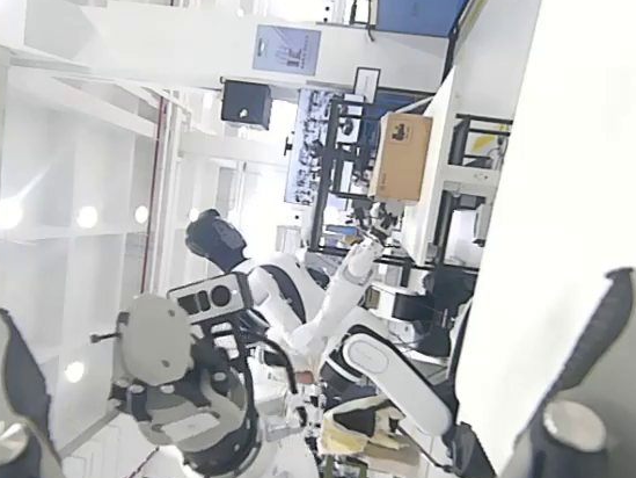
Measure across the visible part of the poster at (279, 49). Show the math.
Physical size ≈ 63.8 cm
Opposite edges: (255, 47), (317, 53)
Apparent size = √((317 − 255)² + (53 − 47)²) = 62 px
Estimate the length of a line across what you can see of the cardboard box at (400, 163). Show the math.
Physical size ≈ 28.8 cm
Opposite edges: (394, 201), (409, 111)
Apparent size = √((409 − 394)² + (201 − 111)²) = 91 px
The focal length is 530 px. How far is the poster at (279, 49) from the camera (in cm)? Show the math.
Distance = focal length × physical size ÷ apparent size = 530 × 63.8 ÷ 62 = 545.4 cm
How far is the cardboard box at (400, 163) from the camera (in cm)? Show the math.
Distance = focal length × physical size ÷ apparent size = 530 × 28.8 ÷ 91 = 167.7 cm
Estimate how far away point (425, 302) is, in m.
2.790
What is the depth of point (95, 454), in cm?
566.3
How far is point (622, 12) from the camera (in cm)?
37.5
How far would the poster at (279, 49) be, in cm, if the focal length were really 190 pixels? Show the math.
Distance = focal length × physical size ÷ apparent size = 190 × 63.8 ÷ 62 = 195.5 cm
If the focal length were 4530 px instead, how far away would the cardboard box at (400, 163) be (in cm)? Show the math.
Distance = focal length × physical size ÷ apparent size = 4530 × 28.8 ÷ 91 = 1433.7 cm
